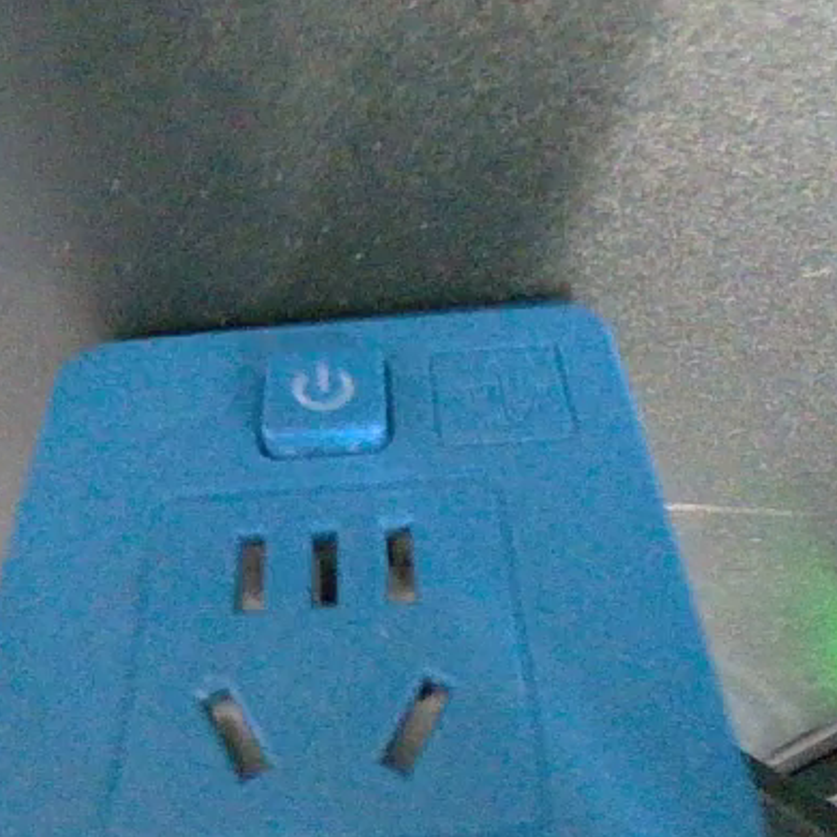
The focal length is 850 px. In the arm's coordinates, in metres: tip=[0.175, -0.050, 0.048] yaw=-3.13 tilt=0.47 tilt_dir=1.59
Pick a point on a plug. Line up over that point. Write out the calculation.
Plug: pixel (344, 659)
Where the gripper would land: (337, 496)
Offset right in the picture ≈ 0.000 m
Offset up in the picture ≈ 0.032 m, ignoring height (the point only appears below the landing spot because of the viewpoint)
Picture right, in the arm's axes = (cos(yaw), sin(yaw)) = (cos(-3.13), sin(-3.13)) = (-1.000, -0.012)
Picture up, in the arm's axes = (-sin(yaw), cos(yaw)) = (0.012, -1.000)
Move = offset right · picture right + offset up · picture up = 0.000 · (-1.000, -0.012) + 0.032 · (0.012, -1.000) = (0.000, -0.032) m
New position = tip + move = (0.175, -0.050) + (0.000, -0.032) = (0.175, -0.082) m
Distance to move = √(0.000² + (-0.032)²) = 0.032 m
Lined up before the move (within 0.02 m)? 0.032 ≥ 0.02, so no
